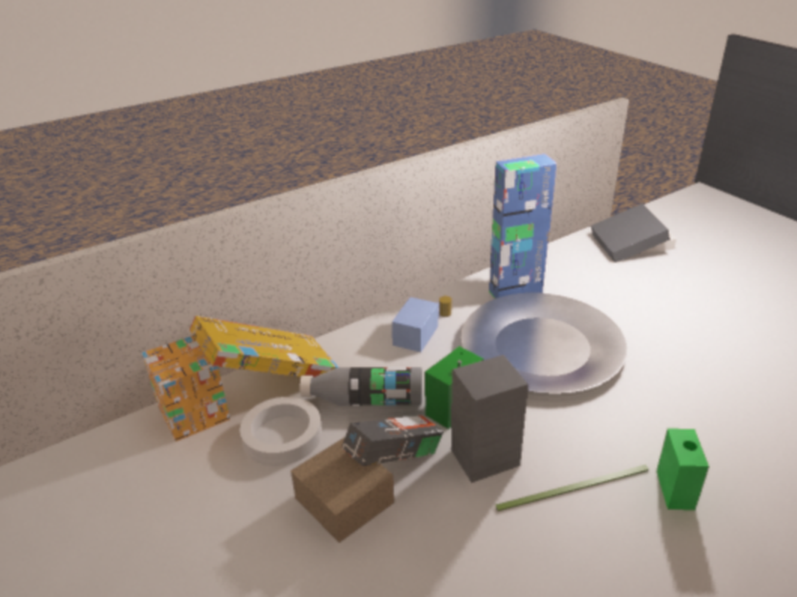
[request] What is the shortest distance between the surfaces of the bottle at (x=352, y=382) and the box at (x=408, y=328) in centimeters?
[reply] 8
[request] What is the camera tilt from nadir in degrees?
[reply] 56
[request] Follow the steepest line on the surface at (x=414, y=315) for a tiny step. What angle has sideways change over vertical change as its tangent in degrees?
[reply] 90
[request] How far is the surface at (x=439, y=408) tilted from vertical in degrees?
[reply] 0
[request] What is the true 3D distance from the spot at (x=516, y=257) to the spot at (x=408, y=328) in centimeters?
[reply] 23
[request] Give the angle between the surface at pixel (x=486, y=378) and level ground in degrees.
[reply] 0
